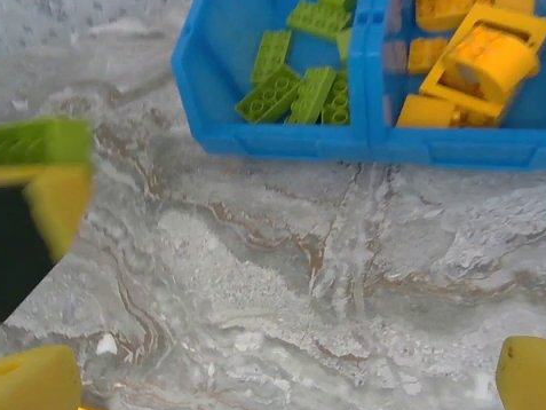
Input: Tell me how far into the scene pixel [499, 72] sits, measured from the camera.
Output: 29.8 centimeters
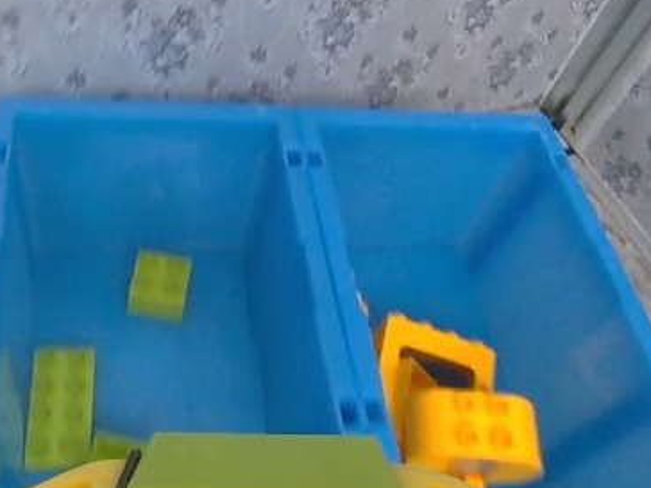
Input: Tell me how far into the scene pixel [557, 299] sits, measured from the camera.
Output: 39.7 centimeters
